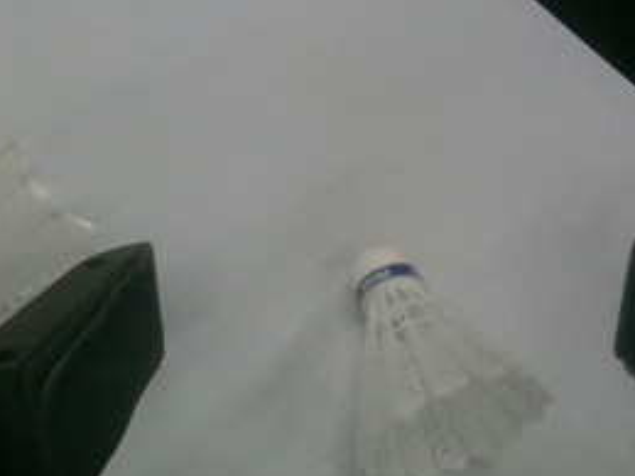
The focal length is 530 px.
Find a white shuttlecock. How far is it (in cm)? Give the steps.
Pixel: (464, 425)
Endpoints: (358, 432), (463, 322)
Apparent size = √((463 - 358)² + (432 - 322)²) = 152 px
Physical size ≈ 5.3 cm
Depth = focal length · physical size / apparent size = 530 · 5.3 / 152 = 18.5 cm
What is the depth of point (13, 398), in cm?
5.9
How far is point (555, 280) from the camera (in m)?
0.256
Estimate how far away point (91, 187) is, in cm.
20.2
